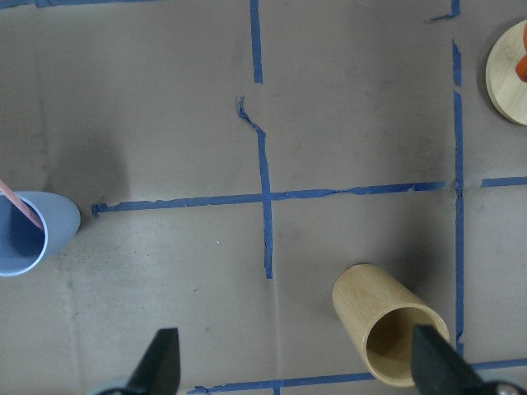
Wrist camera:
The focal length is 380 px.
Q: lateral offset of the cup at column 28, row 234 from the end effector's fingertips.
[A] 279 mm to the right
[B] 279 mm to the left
[B]

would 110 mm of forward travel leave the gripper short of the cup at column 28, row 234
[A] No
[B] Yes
[B]

